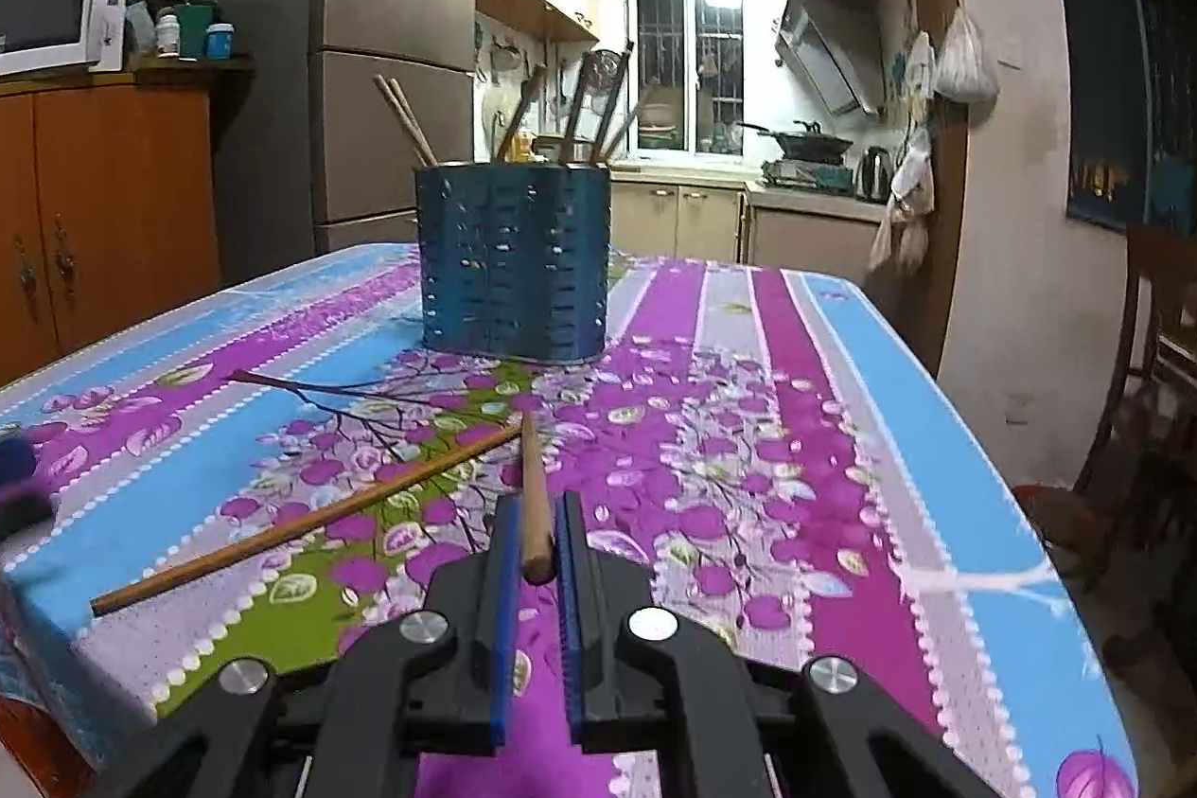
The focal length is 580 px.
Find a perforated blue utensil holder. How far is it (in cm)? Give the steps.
Pixel: (516, 262)
Opposite edges: (419, 261), (607, 264)
Size in pixels = √((607 - 419)² + (264 - 261)²) = 188 px
Physical size ≈ 13.9 cm
Depth = focal length × physical size / size in pixels = 580 × 13.9 / 188 = 42.9 cm
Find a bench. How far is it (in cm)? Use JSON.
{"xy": [883, 381], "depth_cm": 38.6}
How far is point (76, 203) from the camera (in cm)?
72.5
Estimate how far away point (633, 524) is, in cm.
24.1
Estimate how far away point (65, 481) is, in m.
0.251
